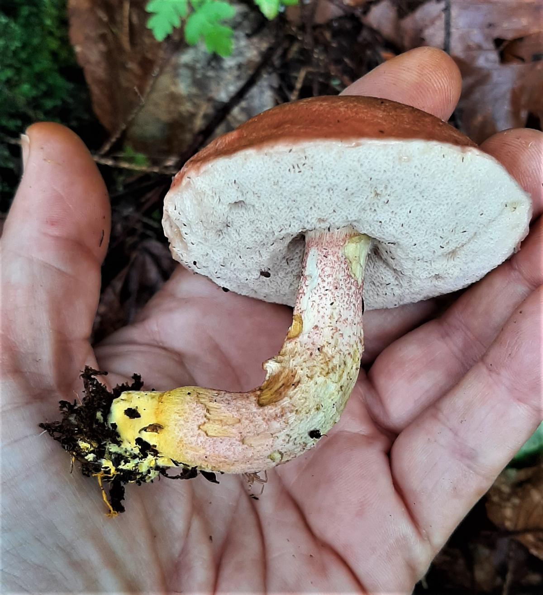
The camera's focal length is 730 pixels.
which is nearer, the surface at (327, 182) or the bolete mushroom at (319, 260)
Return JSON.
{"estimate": "surface at (327, 182)"}
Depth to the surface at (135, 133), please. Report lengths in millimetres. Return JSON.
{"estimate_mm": 216}
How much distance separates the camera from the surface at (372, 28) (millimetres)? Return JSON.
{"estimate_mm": 222}
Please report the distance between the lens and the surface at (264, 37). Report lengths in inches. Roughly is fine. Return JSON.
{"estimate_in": 9}
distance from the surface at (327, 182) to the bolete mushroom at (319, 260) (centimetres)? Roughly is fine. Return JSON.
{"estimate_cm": 3}
